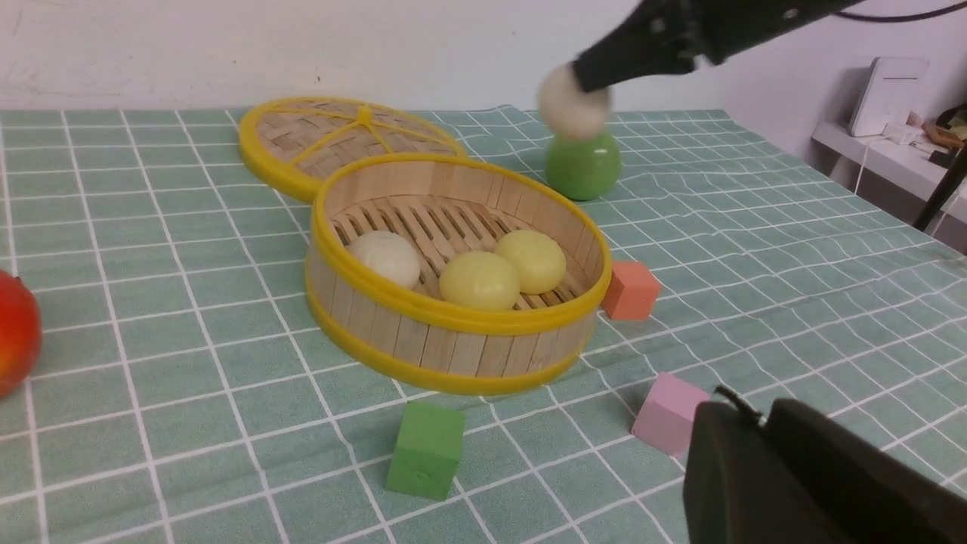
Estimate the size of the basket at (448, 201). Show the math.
Physical size ≈ 19.6 cm
Edge pixels: (312, 239), (595, 310)
Apparent size = √((595 - 312)² + (310 - 239)²) = 292 px
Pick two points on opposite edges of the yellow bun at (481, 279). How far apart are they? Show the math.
Physical size ≈ 5.3 cm
Edge pixels: (440, 274), (518, 285)
Apparent size = √((518 - 440)² + (285 - 274)²) = 79 px
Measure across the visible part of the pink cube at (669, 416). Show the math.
Physical size ≈ 4.6 cm
Edge pixels: (654, 446), (686, 383)
Apparent size = √((686 - 654)² + (446 - 383)²) = 71 px
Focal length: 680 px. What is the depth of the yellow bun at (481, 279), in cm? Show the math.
Depth = focal length · physical size / apparent size = 680 · 5.3 / 79 = 45.6 cm
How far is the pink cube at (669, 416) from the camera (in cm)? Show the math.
Depth = focal length · physical size / apparent size = 680 · 4.6 / 71 = 44.1 cm
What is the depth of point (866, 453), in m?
0.096
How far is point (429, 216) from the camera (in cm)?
57.6
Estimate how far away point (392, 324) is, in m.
0.422
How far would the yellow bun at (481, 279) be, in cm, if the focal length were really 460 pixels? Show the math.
Depth = focal length · physical size / apparent size = 460 · 5.3 / 79 = 30.9 cm
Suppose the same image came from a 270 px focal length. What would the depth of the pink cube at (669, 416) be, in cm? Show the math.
Depth = focal length · physical size / apparent size = 270 · 4.6 / 71 = 17.5 cm
